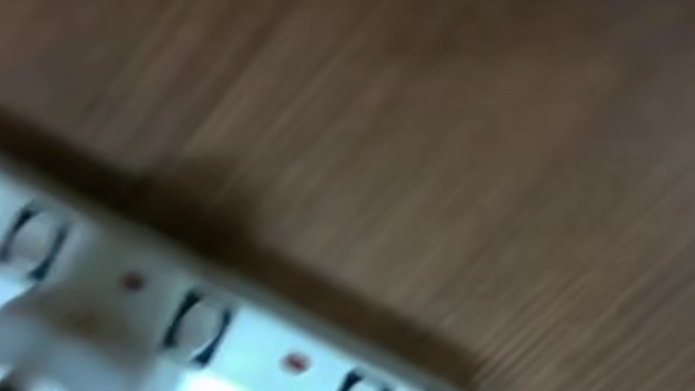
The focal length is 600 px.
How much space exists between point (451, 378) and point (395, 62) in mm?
104

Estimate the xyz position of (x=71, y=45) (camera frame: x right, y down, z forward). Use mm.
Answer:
(-83, -45, 189)

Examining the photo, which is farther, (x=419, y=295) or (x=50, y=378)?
(x=419, y=295)

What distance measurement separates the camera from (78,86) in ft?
0.627

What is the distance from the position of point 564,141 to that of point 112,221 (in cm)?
13.9

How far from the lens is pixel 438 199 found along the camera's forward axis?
0.607 feet

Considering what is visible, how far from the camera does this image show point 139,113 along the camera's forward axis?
19.1 cm

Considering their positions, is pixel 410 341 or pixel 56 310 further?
pixel 410 341

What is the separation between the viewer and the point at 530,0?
0.560 feet

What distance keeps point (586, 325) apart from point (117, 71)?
16.7cm

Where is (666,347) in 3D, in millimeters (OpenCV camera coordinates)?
(103, 49, 186)

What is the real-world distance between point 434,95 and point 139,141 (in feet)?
0.303

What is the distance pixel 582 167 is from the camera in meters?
0.178

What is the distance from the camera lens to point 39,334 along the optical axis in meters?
0.151

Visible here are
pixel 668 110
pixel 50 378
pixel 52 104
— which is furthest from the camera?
pixel 52 104

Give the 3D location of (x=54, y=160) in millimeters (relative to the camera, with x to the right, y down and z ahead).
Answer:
(-93, -11, 197)

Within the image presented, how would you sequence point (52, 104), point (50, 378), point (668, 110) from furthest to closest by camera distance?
point (52, 104), point (668, 110), point (50, 378)

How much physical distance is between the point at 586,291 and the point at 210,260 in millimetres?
121

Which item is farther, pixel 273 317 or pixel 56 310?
pixel 273 317

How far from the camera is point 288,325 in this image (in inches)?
7.19

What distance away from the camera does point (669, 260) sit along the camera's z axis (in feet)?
0.593

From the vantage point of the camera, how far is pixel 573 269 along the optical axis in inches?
7.27

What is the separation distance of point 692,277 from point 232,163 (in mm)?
148
